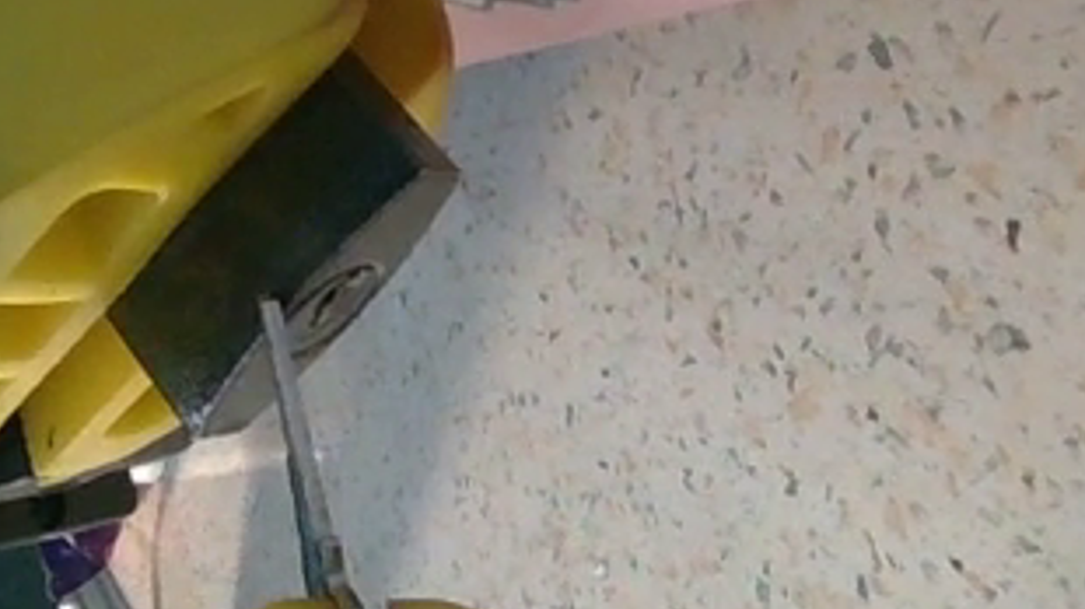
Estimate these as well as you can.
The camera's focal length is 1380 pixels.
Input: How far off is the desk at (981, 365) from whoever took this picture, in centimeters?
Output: 15.7 centimetres
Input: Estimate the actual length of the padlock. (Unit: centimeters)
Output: 3.1 centimetres
